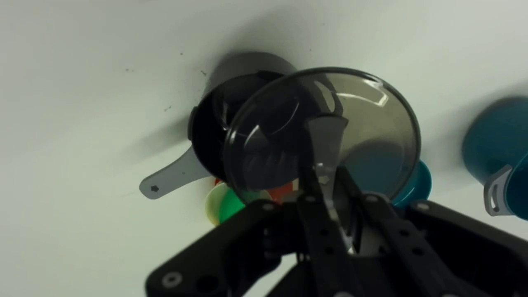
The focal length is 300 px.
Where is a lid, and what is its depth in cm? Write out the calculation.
Position in the image: (286, 128)
Opposite edges: (320, 68), (322, 183)
Size in the image = √((322 − 320)² + (183 − 68)²) = 115 px
Actual size ≈ 6.3 cm
Distance from the camera = focal length × actual size ÷ size in the image = 300 × 6.3 ÷ 115 = 16.4 cm
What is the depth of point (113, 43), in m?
0.29
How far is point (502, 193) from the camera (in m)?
0.30
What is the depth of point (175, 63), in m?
0.30
